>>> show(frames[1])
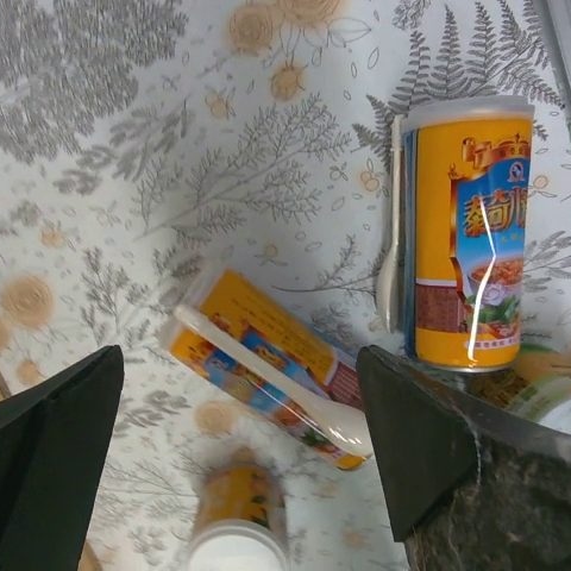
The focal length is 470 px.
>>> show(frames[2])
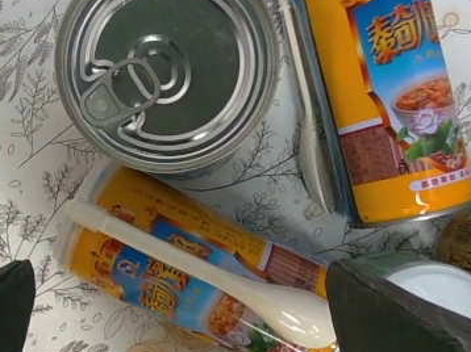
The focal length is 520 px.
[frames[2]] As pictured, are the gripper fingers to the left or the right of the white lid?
left

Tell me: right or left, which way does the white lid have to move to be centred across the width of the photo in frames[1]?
left

